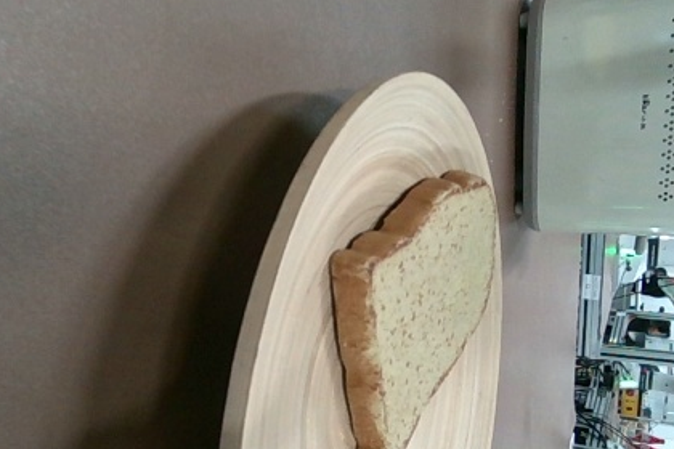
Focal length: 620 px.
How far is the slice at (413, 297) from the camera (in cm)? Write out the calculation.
Real size ≈ 12.2 cm
Edge pixels: (413, 188), (413, 432)
Size in pixels = 432 − 188 = 244 px
Distance = focal length × real size / size in pixels = 620 × 12.2 / 244 = 31.0 cm
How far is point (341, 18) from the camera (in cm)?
28.4
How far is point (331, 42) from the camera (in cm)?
27.8
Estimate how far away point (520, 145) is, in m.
0.674
